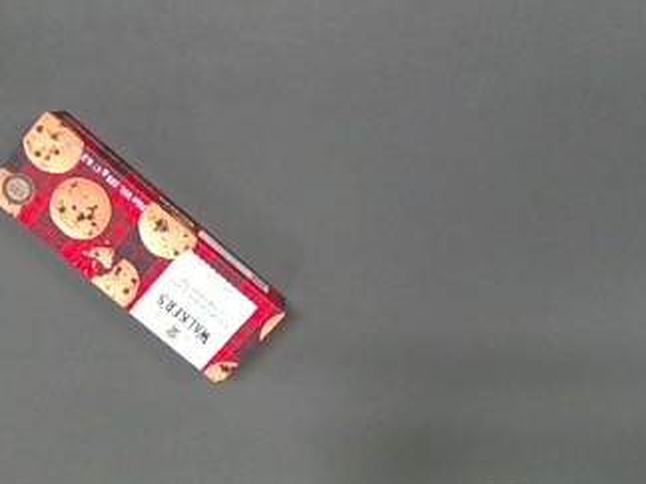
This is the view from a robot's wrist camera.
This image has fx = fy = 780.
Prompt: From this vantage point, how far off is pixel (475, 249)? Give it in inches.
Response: 24.3

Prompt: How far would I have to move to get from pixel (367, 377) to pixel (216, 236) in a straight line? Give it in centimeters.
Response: 17.2

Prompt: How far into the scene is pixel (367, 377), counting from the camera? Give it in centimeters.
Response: 64.4

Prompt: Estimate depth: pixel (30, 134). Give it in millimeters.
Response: 550

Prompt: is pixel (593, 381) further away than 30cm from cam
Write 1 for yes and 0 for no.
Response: 1

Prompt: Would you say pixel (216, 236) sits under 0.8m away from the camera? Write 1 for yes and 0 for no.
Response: 1

